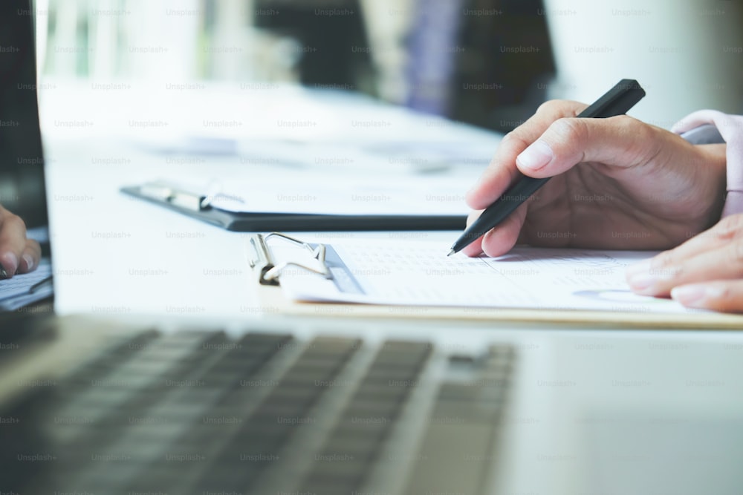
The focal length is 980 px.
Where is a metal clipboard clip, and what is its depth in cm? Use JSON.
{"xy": [278, 268], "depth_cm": 48.1}
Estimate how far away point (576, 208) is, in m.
0.648
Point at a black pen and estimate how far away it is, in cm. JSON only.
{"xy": [530, 185], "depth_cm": 56.3}
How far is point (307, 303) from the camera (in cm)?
45.4
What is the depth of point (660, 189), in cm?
61.7
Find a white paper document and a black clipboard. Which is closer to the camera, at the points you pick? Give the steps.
White paper document: at (466, 277), depth ≈ 50.9 cm
Black clipboard: at (284, 220), depth ≈ 63.9 cm
Comparison: 50.9 < 63.9
Closer to the camera: white paper document
